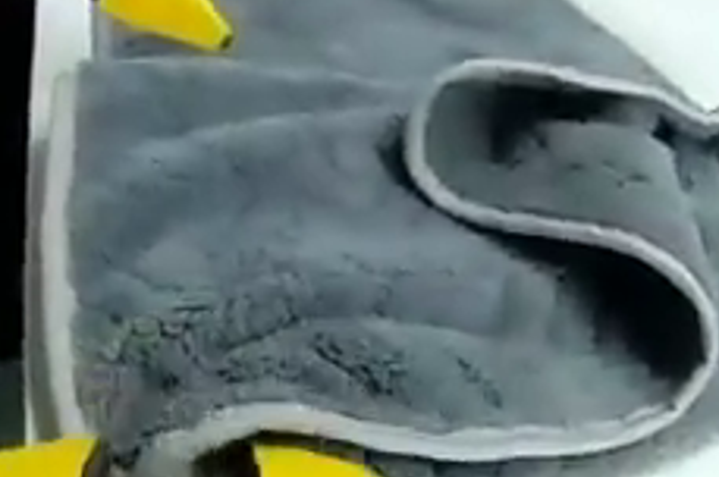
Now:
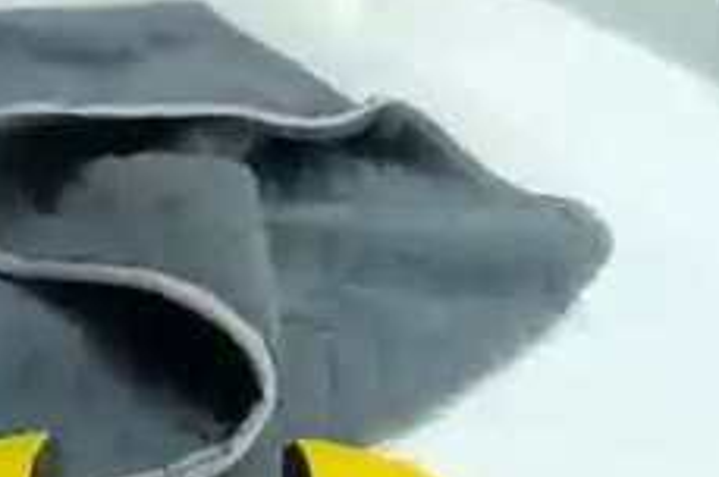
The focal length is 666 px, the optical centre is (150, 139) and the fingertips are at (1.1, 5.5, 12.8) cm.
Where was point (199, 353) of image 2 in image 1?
[653, 317]
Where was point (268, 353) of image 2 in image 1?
[715, 323]
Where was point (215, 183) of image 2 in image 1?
[656, 161]
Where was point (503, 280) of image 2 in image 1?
out of view
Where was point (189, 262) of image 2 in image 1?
[658, 231]
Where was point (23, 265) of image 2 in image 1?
[496, 215]
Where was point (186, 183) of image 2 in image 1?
[636, 156]
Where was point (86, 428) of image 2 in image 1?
[556, 374]
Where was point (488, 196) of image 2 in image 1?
out of view
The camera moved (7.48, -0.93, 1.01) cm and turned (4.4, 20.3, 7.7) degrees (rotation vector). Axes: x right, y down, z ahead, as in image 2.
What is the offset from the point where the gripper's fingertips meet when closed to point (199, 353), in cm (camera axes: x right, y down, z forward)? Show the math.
Same point in image 1: (653, 317)
Lens distortion: too large to triangulate
Depth ~ 16.4 cm
Right of the camera ~ 1.3 cm
Down from the camera ~ 5.5 cm
From the fingertips = (right, down, depth) - fingertips = (1.3, 5.5, 16.4) - (1.1, 5.5, 12.8) = (0.2, 0.0, 3.6) cm
If I closed now, would that point be between the fingertips? no
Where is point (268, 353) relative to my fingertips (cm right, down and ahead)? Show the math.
Same point in image 1: (715, 323)
Lens distortion: too large to triangulate
Depth ~ 14.6 cm
Right of the camera ~ 2.7 cm
Down from the camera ~ 4.9 cm
From the fingertips = (right, down, depth) - fingertips = (2.7, 4.9, 14.6) - (1.1, 5.5, 12.8) = (1.6, -0.6, 1.8) cm
If I closed now, would that point be between the fingertips? no
